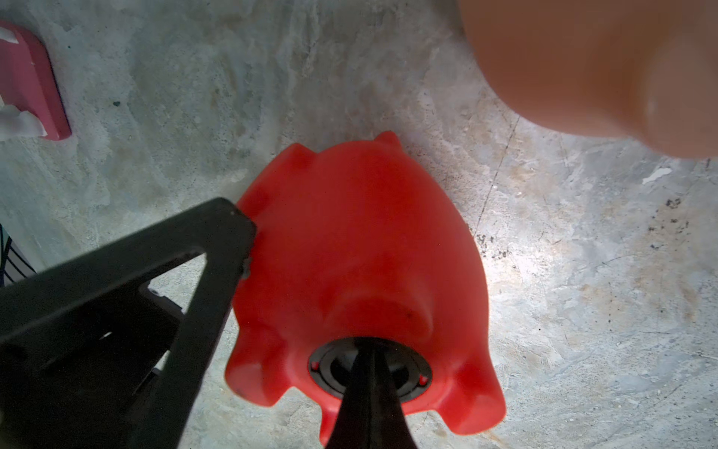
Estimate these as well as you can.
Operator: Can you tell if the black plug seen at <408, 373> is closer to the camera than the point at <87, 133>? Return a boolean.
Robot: true
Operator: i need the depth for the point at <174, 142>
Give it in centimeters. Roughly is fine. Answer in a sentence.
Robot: In camera coordinates, the point at <174, 142> has a depth of 19 centimeters.
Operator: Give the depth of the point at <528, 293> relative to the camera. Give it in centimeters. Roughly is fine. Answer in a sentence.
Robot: The estimated depth of the point at <528, 293> from the camera is 16 centimeters.
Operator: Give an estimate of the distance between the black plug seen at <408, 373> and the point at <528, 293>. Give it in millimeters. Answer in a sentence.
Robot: The 3D distance between the black plug seen at <408, 373> and the point at <528, 293> comes to 117 millimeters.
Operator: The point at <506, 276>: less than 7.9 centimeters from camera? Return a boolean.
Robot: false
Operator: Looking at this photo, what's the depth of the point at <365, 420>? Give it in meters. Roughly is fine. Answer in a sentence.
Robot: From where the picture was taken, the point at <365, 420> is about 0.06 meters away.
